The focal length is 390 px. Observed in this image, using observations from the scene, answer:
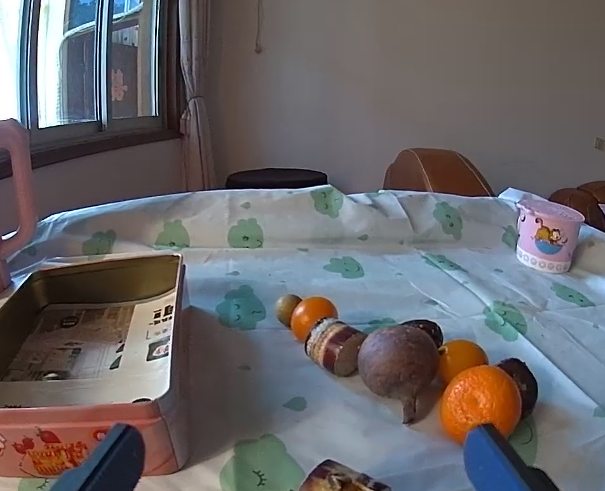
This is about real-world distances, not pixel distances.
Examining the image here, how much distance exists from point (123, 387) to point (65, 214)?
1.214 feet

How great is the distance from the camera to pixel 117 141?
1723 millimetres

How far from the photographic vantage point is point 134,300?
33.4 centimetres

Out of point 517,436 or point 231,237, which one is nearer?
point 517,436

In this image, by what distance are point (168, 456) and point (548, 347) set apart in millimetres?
299

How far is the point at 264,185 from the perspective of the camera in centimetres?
211.8

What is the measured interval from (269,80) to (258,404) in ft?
8.519

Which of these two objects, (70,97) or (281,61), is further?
(281,61)

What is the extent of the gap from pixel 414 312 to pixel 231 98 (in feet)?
8.349

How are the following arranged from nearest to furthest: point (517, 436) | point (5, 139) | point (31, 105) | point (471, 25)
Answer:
1. point (517, 436)
2. point (5, 139)
3. point (31, 105)
4. point (471, 25)

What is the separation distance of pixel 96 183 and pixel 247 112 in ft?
4.241

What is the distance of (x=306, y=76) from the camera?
2453 millimetres

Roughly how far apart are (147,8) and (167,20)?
16.1 centimetres

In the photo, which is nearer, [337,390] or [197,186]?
[337,390]

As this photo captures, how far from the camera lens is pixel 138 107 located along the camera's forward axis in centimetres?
217.5

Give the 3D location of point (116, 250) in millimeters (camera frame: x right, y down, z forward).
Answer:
(-225, -1, 435)

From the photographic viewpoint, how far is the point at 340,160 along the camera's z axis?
259.3 cm

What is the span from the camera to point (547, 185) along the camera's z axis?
2390 millimetres

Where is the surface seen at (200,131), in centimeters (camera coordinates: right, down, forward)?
(-63.4, -73.7, 233.8)

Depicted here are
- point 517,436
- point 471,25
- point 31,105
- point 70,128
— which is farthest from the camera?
point 471,25

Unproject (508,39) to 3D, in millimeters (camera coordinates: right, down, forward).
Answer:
(1374, -1490, 2139)

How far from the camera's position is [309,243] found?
490mm

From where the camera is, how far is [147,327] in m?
0.292
